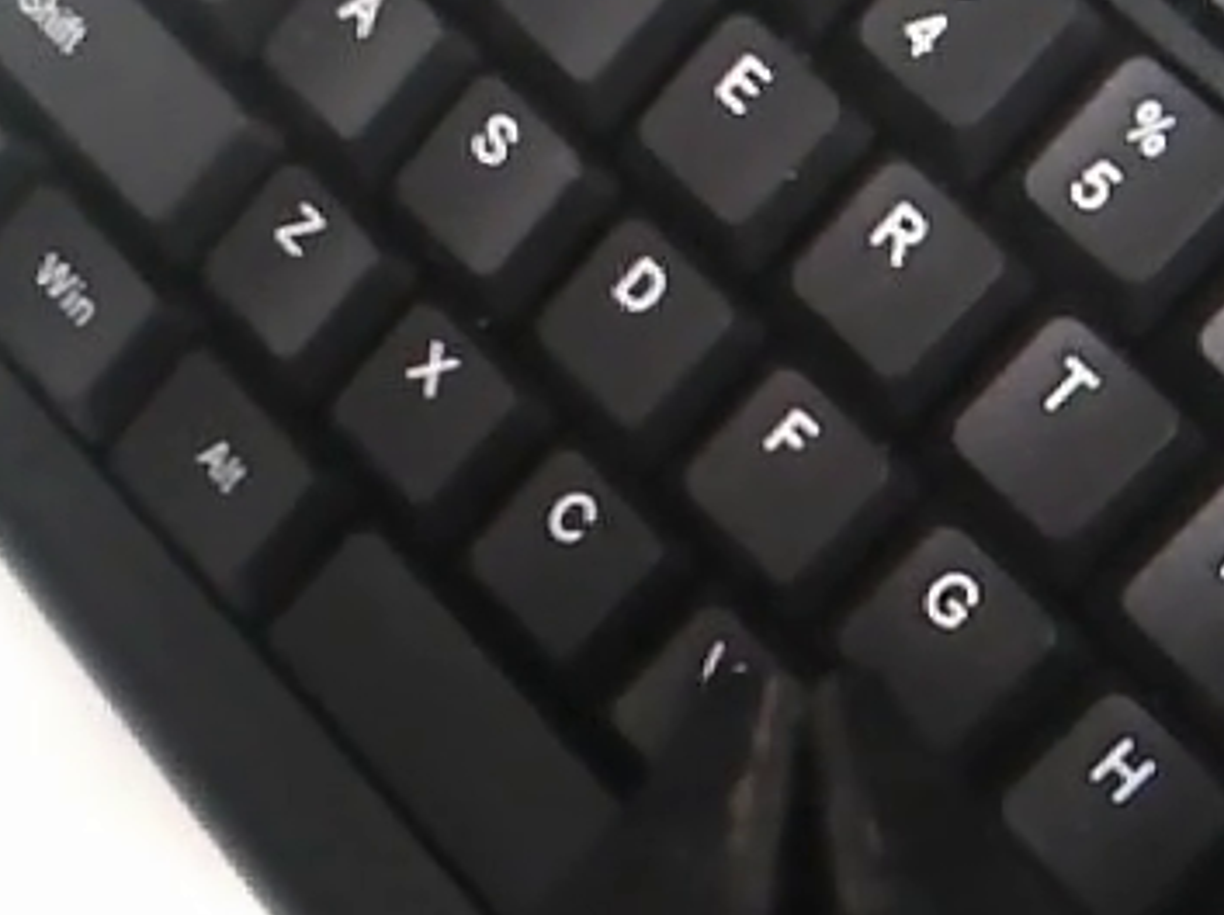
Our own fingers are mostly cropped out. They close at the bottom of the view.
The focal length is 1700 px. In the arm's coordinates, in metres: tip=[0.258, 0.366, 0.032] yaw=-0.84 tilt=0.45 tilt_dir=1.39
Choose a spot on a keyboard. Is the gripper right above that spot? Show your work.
Keyboard: at (528, 185)
Spot straight below the gripper: (874, 810)
Offset right in the picture ≈ -0.033 m
Offset up in the picture ≈ 0.053 m
Picture right, in the arm's axes = (cos(yaw), sin(yaw)) = (cos(-0.84), sin(-0.84)) = (0.667, -0.745)
Picture up, in the arm's axes = (-sin(yaw), cos(yaw)) = (0.745, 0.667)
Move = offset right × picture right + offset up × picture up = -0.033 × (0.667, -0.745) + 0.053 × (0.745, 0.667) = (0.017, 0.060) m
Goal = tip + move = (0.258, 0.366) + (0.017, 0.060) = (0.275, 0.426) m
Distance to move = √(0.017² + 0.060²) = 0.062 m
Lined up (within 0.02 m)? 0.062 ≥ 0.02, so no
